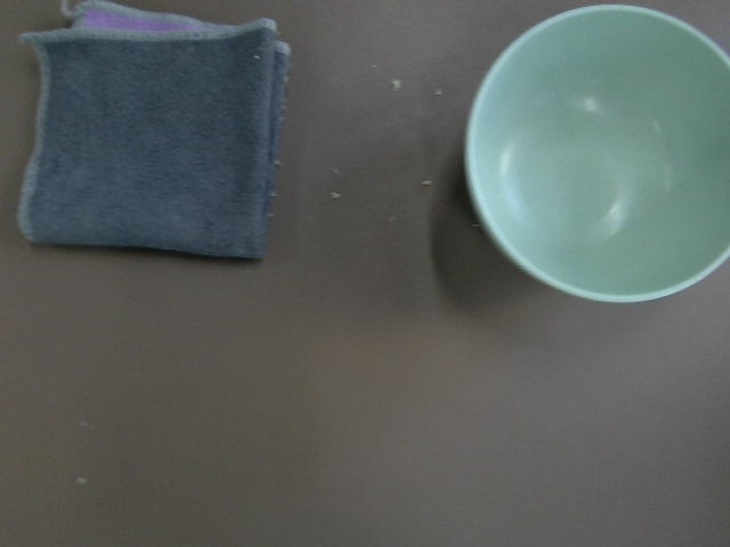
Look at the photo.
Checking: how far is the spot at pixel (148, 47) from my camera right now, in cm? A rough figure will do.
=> Close to 28 cm.
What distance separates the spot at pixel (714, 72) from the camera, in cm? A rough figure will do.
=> 24 cm from the camera.
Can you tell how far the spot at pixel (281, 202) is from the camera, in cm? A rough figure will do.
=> 28 cm from the camera.
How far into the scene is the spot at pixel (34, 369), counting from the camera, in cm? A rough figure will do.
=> I'd estimate 27 cm.
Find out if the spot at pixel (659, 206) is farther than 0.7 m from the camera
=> nope
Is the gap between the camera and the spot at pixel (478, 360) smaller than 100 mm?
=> nope
